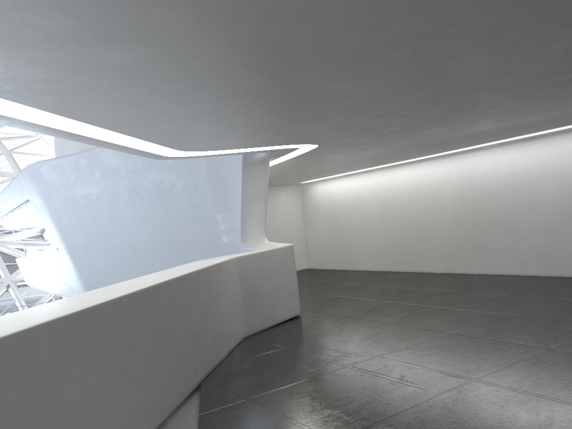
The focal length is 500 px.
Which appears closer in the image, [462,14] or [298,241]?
[462,14]

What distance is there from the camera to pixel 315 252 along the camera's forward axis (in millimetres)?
22035

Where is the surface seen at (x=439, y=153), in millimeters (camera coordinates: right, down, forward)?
(4687, -1870, 15142)

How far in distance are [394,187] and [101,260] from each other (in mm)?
11225

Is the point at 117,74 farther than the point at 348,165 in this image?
No

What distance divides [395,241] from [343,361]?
35.6 feet

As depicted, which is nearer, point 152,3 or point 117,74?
point 152,3

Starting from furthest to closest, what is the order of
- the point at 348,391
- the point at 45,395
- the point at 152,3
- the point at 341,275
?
the point at 341,275
the point at 348,391
the point at 45,395
the point at 152,3

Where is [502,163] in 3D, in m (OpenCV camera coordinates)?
(6.34, -1.48, 14.50)

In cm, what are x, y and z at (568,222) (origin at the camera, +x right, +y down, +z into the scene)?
(749, 21, 1311)

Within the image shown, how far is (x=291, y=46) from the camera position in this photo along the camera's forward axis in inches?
175

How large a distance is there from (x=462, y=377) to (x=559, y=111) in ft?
20.1

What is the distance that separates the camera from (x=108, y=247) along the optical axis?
1845 centimetres

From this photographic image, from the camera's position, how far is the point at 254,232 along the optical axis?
45.0 ft

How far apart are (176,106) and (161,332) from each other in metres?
2.85

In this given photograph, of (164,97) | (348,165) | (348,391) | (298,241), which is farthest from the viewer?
(298,241)

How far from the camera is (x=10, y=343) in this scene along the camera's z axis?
3.77 metres

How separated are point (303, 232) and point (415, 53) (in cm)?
1751

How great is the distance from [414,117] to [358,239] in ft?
37.0

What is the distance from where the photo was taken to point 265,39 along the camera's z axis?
4184 mm

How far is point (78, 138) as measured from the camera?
685 centimetres

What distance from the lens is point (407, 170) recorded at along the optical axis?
17416mm

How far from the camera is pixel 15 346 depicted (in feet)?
12.5
